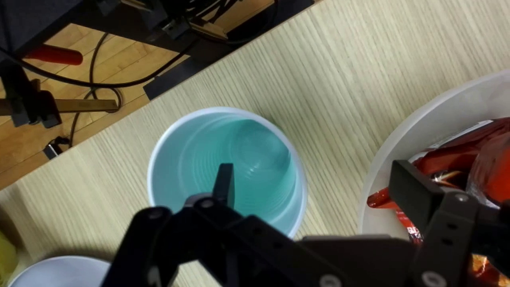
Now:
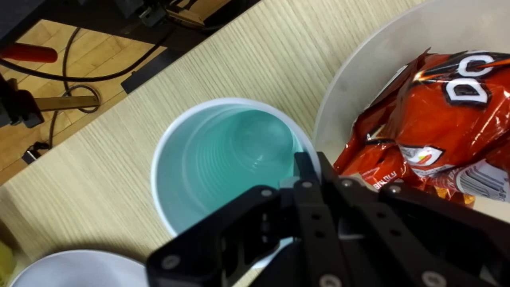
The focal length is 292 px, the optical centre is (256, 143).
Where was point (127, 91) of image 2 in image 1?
[148, 97]
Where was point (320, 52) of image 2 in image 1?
[342, 78]
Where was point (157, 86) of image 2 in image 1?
[172, 98]
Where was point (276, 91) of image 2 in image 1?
[292, 112]
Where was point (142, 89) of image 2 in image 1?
[158, 100]
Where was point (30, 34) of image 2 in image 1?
[61, 34]
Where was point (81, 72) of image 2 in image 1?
[107, 73]
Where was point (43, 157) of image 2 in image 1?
[55, 159]
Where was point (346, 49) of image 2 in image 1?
[370, 76]
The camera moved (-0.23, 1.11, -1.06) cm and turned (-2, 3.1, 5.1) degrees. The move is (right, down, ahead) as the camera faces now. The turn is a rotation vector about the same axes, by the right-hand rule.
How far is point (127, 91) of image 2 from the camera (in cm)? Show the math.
In image 1: (148, 97)
Lens distortion: small
Without the rotation = (148, 97) rotated by (2, -3.1, -5.1) degrees = (125, 96)
Disparity in y = 96 - 91 = 5 px, too small to triangulate
Estimated depth ~ 97.6 cm
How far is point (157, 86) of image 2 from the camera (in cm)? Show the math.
In image 1: (172, 98)
Lens distortion: small
Without the rotation = (172, 98) rotated by (2, -3.1, -5.1) degrees = (150, 95)
Disparity in y = 95 - 86 = 9 px, too small to triangulate
Estimated depth ~ 28.9 cm
